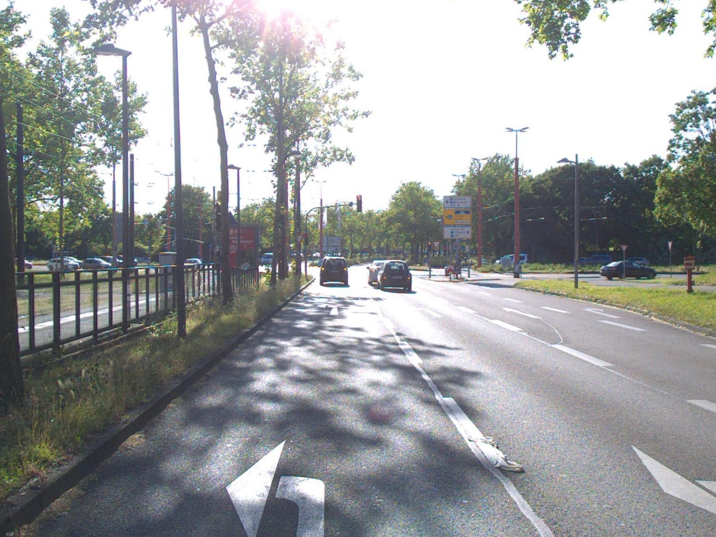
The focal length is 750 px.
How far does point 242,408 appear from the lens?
7.76 m

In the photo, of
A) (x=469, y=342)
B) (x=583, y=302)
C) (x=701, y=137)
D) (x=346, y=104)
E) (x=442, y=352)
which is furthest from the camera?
(x=701, y=137)

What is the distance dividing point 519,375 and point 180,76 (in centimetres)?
730

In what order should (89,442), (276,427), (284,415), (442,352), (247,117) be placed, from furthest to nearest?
(247,117)
(442,352)
(284,415)
(276,427)
(89,442)

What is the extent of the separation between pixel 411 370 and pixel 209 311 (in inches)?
265

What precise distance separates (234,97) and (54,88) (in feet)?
47.4

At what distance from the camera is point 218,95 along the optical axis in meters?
17.9

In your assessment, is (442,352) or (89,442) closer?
(89,442)

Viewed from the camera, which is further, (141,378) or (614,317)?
(614,317)

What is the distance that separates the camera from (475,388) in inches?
372

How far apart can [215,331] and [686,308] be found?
13.6m

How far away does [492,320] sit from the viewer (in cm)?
2006

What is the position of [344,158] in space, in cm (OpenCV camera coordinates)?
(-91, -684, 4864)

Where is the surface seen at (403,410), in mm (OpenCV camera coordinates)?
(483, 1416, 7856)

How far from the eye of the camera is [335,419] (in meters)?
7.29

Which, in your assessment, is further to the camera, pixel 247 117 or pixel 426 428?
pixel 247 117

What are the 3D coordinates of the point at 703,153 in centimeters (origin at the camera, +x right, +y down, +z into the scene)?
(1966, -624, 4251)

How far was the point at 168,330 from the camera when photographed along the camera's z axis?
11.4 metres

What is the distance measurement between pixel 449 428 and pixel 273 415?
5.66 ft

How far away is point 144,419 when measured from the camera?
667cm

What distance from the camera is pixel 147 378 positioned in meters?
7.86

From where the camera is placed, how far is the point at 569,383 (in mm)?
9864

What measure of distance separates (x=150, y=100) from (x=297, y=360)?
41011 millimetres
